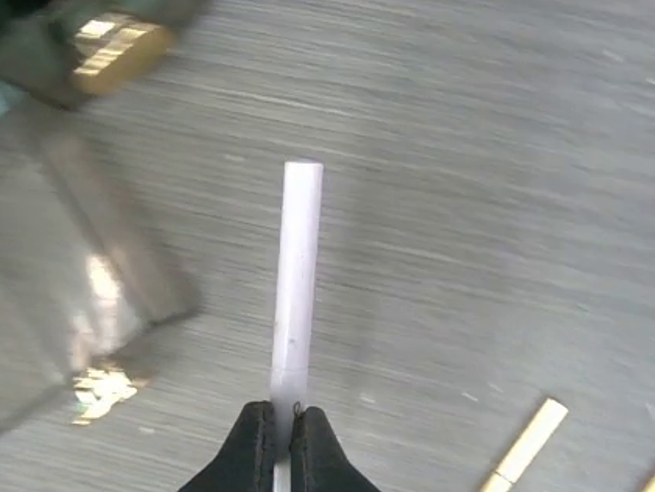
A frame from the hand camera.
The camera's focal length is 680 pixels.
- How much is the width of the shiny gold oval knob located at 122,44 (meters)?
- About 0.034 meters.
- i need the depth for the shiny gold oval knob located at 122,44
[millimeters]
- About 249 millimeters.
